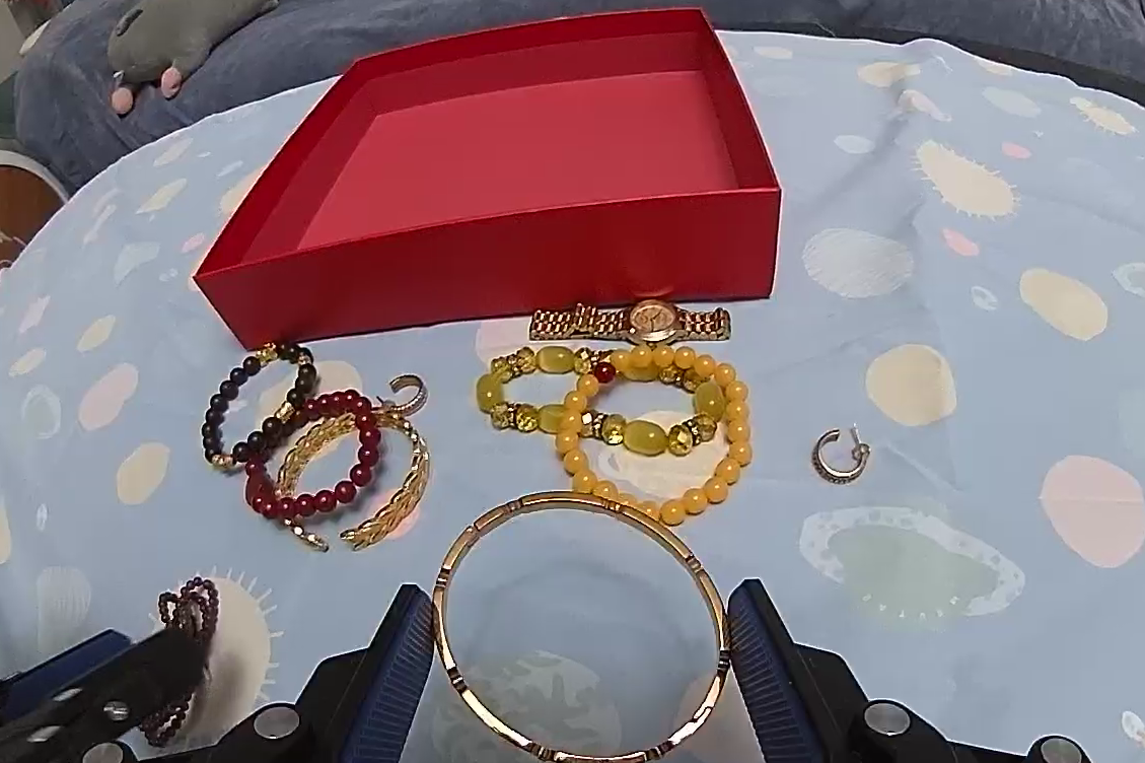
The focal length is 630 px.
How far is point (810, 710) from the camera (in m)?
0.080
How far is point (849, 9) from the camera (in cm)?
70.5
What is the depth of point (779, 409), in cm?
20.5
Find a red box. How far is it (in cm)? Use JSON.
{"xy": [541, 165], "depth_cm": 31.6}
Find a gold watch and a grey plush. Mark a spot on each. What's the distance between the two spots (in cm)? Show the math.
Gold watch: pixel (654, 321), depth ≈ 23.0 cm
Grey plush: pixel (163, 38), depth ≈ 79.9 cm
Offset in the image plane ≈ 108.1 cm
Depth offset = 79.9 - 23.0 = 56.9 cm
Straight-line distance = √(offset in the image plane² + depth offset²) = √(108.1² + 56.9²) = 122.2 cm
